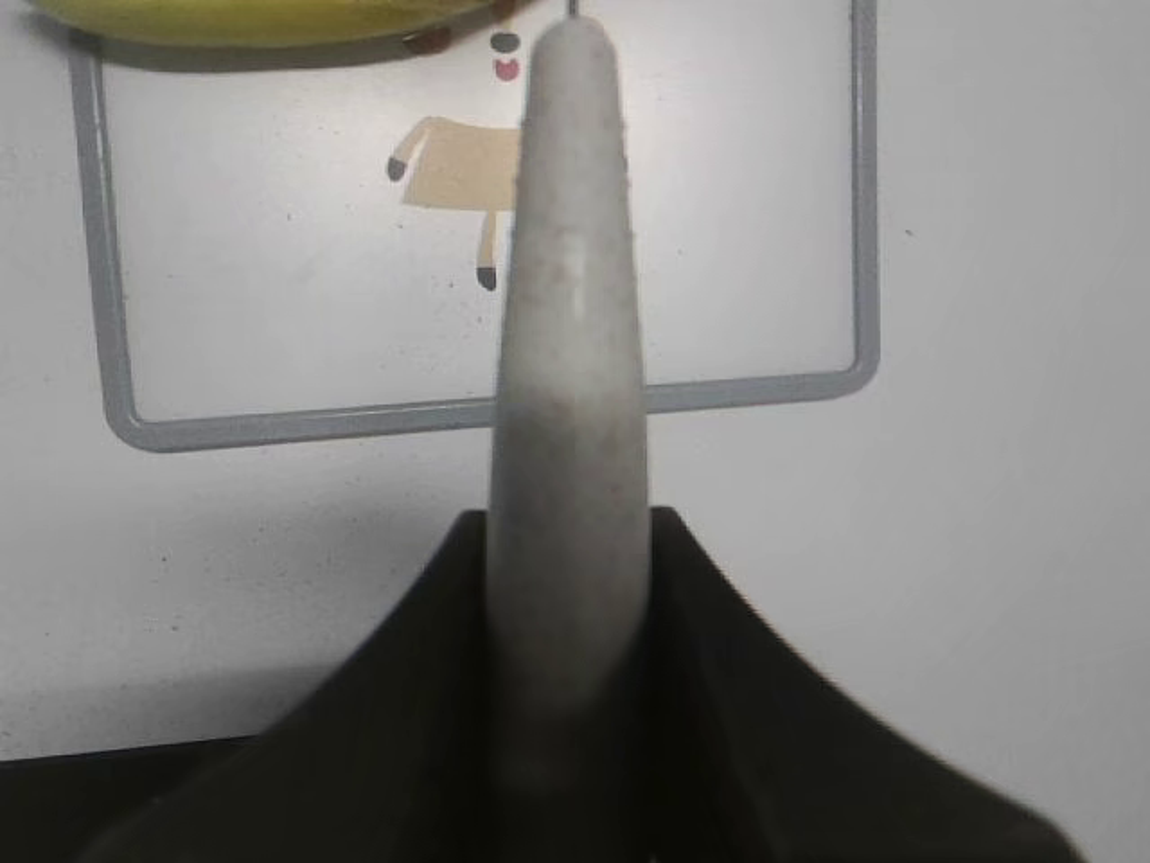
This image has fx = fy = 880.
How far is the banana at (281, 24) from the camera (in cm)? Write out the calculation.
Real size ≈ 8.7 cm
Edges: (67, 24), (430, 24)
Size in pixels = 430 − 67 = 363 px
Distance from the camera = focal length × real size / size in pixels = 880 × 8.7 / 363 = 21.1 cm
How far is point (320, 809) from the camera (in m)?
0.060
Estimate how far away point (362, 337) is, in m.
0.247
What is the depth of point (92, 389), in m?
0.245
